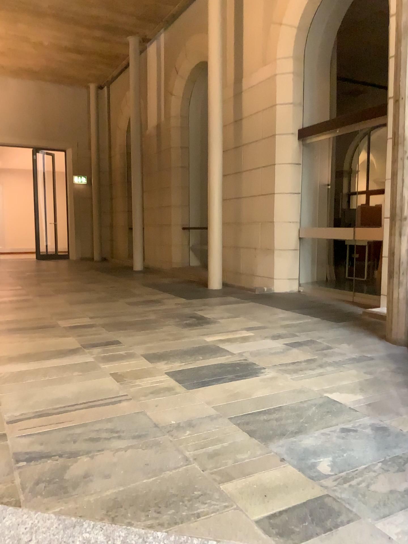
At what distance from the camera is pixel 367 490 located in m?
1.50

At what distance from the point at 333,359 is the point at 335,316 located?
1389 mm

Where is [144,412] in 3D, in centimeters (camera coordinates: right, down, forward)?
(-28, 70, 216)

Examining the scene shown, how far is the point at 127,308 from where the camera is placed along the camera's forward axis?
4766mm

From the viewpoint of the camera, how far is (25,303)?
4.90 metres

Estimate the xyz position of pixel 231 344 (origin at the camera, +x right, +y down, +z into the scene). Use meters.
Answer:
(0.21, 0.59, 3.41)

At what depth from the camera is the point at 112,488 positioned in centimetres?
153

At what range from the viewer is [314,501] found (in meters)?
1.44

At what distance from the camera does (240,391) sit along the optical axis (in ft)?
8.00

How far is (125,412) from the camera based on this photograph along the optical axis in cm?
215

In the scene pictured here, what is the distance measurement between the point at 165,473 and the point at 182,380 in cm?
100

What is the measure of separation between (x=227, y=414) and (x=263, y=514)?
760mm

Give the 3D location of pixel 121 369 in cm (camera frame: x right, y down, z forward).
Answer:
(-50, 64, 279)

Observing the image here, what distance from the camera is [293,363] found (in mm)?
2912

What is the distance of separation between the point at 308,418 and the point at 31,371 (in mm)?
1647

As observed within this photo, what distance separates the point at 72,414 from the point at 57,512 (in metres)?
0.74

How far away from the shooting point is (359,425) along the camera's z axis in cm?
201
